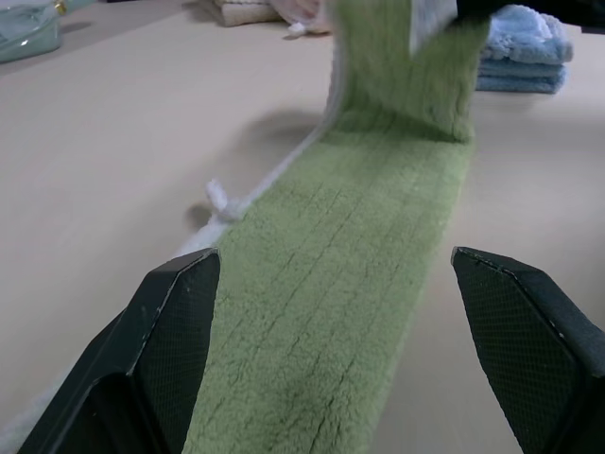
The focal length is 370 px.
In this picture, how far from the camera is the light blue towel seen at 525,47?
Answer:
33.9 cm
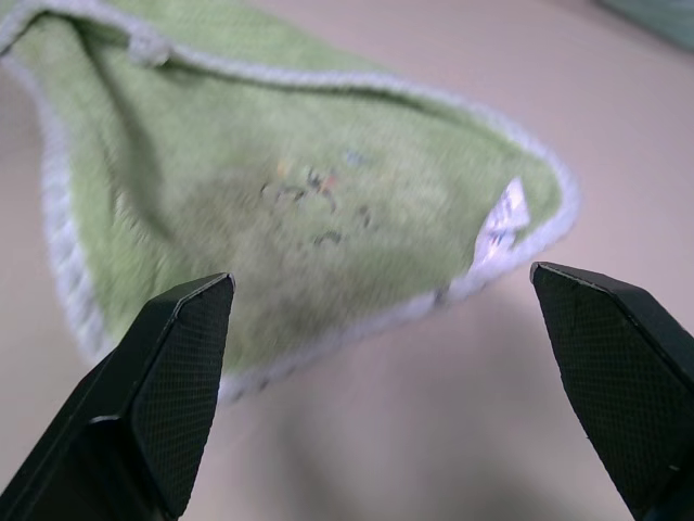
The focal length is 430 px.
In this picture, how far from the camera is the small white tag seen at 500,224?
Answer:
19.1 cm
